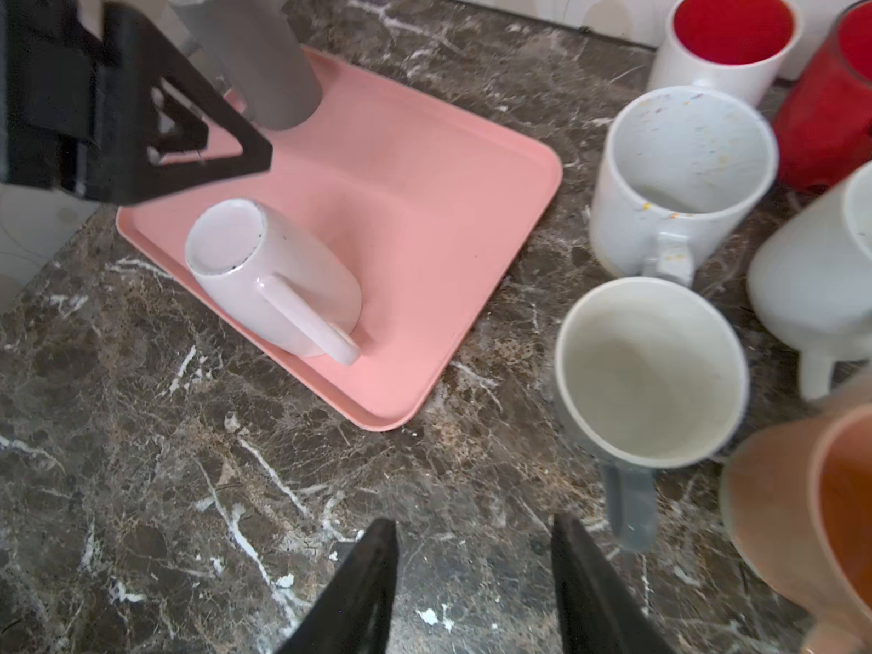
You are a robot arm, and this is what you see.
- Suppose the white mug located at (275,279) got nudged directly toward the orange mug located at (860,499). Would it move to the left or right in the image?
- right
- Measuring each object's horizontal distance from the right edge of the image, which is closer, the orange mug located at (860,499) or the white mug located at (275,279)?
- the orange mug
- Scanning the photo from top to bottom, do you reach the white mug located at (275,279) after the orange mug located at (860,499)?
- no
- Ranked by vertical place in the image, with rank 1 nearest the top edge, which of the orange mug located at (860,499) or the white mug located at (275,279) has the higher-numbered rank?
- the orange mug
